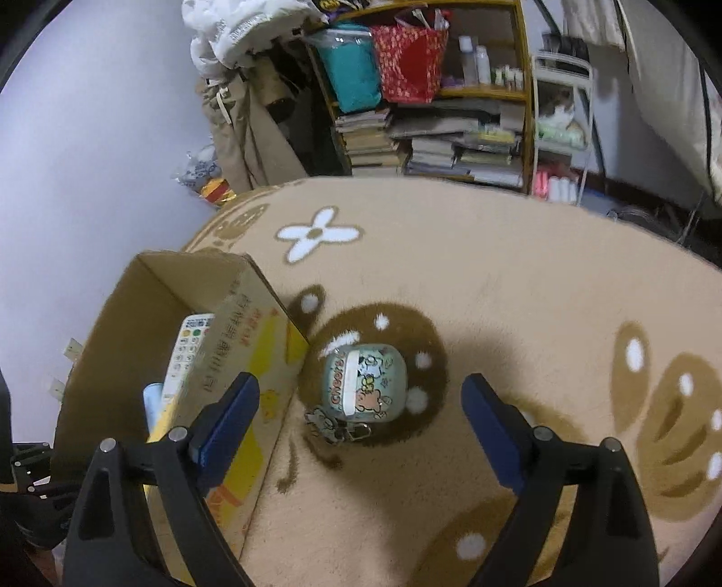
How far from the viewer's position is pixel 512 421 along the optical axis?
0.239 feet

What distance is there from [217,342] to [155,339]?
0.492ft

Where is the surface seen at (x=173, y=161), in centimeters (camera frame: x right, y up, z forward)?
(-77.6, 57.5, 86.1)

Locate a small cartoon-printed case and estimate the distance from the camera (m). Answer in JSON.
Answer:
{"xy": [366, 384], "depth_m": 0.169}

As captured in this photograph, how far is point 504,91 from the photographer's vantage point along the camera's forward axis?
577mm

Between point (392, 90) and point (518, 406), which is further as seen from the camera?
point (392, 90)

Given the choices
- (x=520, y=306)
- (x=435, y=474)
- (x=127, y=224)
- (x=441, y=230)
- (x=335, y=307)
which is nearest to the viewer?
(x=435, y=474)

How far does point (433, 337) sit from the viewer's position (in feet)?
0.657

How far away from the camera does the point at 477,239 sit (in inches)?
9.80

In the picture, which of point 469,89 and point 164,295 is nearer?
point 164,295

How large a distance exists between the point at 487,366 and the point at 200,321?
0.241m

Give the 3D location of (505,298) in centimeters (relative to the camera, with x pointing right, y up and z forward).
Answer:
(11.8, 0.2, 20.4)

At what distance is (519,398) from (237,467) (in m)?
0.187

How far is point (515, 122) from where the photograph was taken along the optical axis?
2.181ft

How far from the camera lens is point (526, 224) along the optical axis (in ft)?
0.810

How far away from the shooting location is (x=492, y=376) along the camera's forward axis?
6.77 inches

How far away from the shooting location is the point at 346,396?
17.0 cm

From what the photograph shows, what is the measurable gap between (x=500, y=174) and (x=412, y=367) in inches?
35.49
